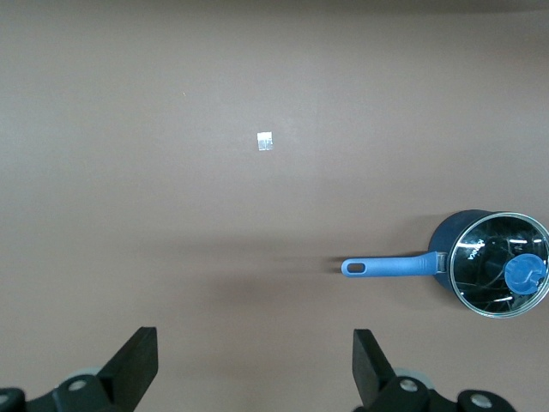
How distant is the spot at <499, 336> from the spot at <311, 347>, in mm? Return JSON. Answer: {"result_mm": 357}
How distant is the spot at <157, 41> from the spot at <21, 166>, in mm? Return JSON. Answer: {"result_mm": 321}
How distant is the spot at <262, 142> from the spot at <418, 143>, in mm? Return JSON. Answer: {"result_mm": 275}
